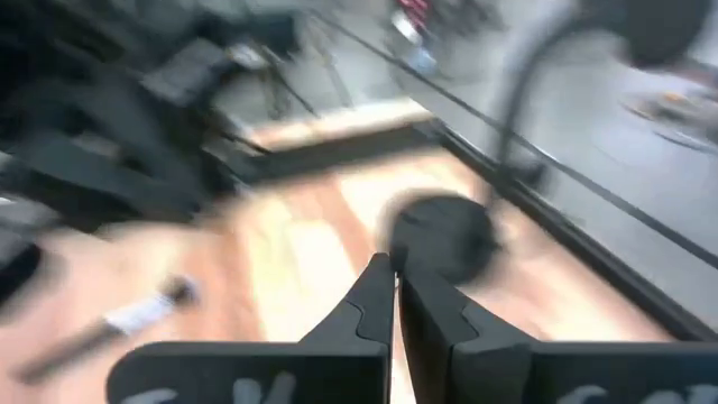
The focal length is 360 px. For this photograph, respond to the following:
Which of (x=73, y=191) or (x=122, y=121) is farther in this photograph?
(x=122, y=121)

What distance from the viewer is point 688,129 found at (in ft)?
7.968

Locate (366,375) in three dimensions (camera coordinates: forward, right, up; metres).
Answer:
(0.036, 0.001, -0.017)

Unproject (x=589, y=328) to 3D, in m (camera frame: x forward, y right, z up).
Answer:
(0.315, 0.200, -0.110)

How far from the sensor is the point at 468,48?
3.836 m

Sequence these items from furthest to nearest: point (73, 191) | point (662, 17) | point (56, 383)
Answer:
point (56, 383)
point (662, 17)
point (73, 191)

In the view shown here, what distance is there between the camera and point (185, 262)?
0.387 metres

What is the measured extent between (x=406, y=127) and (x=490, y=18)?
427.1cm

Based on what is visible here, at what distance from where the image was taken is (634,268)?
1.131 ft

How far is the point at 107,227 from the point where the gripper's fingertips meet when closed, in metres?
0.128

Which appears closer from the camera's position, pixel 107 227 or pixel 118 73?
pixel 107 227

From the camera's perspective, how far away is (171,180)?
17.0 centimetres

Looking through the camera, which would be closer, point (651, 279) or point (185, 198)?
point (185, 198)

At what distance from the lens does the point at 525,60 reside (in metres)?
0.267

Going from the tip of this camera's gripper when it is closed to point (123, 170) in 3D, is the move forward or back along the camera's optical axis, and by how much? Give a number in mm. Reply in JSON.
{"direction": "forward", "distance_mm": 47}

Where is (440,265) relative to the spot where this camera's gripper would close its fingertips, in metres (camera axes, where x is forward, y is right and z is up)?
(0.233, 0.064, -0.040)

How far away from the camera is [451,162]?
0.534 m

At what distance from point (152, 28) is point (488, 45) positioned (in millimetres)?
4300

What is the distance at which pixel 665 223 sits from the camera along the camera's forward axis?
172.6cm

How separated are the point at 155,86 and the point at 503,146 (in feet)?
0.821

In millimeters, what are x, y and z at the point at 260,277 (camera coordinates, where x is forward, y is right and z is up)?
(368, -101, -76)

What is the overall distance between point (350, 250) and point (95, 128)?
0.271 meters

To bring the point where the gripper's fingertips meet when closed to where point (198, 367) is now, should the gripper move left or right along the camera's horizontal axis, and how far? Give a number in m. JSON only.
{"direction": "left", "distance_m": 0.026}

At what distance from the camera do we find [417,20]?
3171 millimetres

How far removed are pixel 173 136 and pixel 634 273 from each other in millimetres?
400

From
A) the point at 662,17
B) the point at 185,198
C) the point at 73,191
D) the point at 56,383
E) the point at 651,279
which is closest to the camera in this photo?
the point at 73,191

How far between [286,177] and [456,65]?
11.161ft
